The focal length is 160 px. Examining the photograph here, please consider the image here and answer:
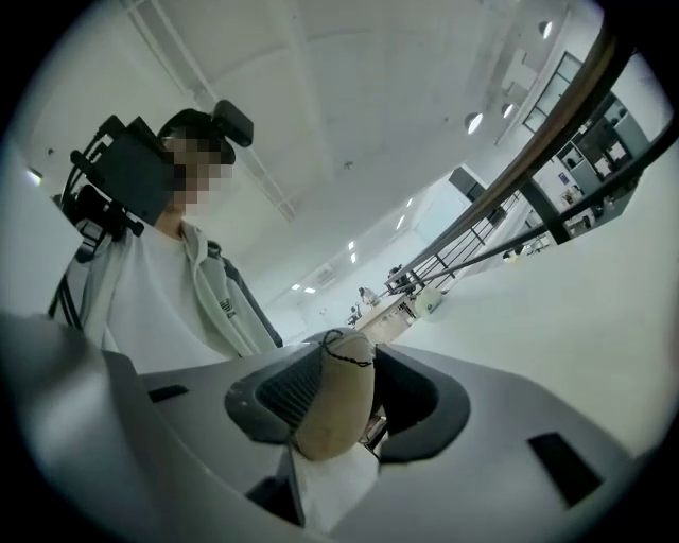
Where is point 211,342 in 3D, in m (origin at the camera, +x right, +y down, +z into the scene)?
(-0.211, 0.124, 0.206)

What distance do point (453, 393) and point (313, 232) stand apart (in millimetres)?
3539

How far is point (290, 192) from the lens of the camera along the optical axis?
2625 millimetres

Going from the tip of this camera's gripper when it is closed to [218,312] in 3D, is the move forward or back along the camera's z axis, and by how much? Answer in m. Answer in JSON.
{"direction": "forward", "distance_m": 0.123}

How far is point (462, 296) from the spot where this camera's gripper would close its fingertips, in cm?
74.0

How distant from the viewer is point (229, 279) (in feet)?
1.049

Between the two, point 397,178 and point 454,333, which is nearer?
point 454,333

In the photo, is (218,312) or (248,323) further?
(248,323)

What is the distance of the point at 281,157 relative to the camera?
82.86 inches

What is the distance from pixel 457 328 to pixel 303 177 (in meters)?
2.911

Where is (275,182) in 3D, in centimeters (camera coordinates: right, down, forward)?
(-107.6, -137.3, 235.8)

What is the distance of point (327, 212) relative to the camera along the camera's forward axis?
3240 millimetres

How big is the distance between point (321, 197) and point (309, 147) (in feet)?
3.193

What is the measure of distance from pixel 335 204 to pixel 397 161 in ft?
5.386

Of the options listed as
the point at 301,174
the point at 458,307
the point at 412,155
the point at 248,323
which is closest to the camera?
the point at 248,323

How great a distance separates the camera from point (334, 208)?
10.612 feet

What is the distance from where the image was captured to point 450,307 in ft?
1.999

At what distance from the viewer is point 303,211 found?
302.0cm

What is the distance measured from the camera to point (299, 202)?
2.846 m

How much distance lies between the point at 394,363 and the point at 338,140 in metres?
3.081

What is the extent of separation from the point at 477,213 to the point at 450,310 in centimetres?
44.0

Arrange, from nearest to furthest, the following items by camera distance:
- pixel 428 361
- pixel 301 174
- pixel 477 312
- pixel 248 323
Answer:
1. pixel 428 361
2. pixel 248 323
3. pixel 477 312
4. pixel 301 174

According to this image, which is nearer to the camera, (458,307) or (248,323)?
(248,323)

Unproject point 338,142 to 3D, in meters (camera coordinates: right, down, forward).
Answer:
(-0.031, -2.081, 2.305)

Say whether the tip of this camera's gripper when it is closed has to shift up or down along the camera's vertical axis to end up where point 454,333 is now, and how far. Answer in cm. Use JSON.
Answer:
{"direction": "down", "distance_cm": 15.6}

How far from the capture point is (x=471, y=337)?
334 mm

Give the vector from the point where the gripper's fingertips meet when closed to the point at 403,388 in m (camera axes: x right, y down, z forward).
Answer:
(0.040, 0.011, -0.037)
